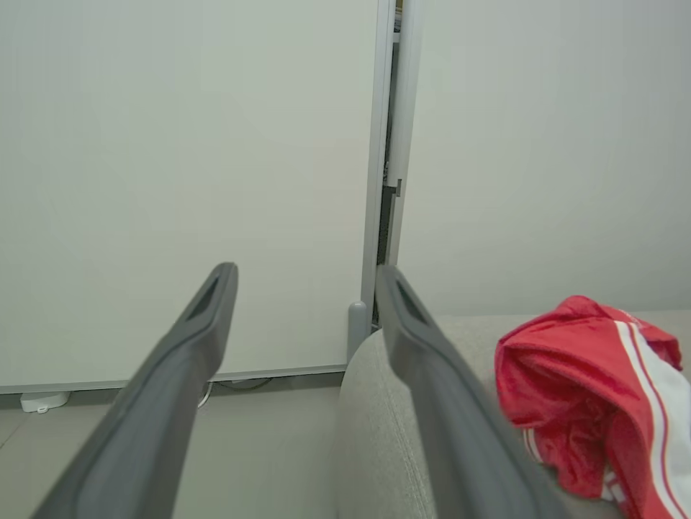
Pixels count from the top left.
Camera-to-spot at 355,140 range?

64.6 cm

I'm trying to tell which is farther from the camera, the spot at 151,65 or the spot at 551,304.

the spot at 551,304

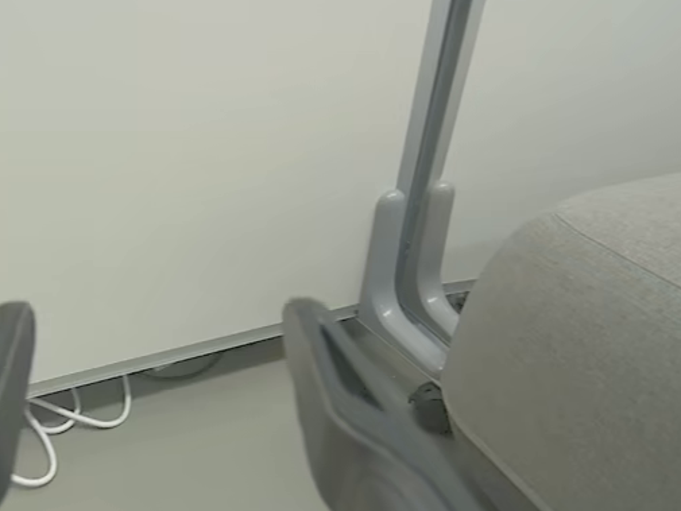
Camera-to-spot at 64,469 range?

68.5 cm

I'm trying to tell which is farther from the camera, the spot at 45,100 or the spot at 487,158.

the spot at 487,158

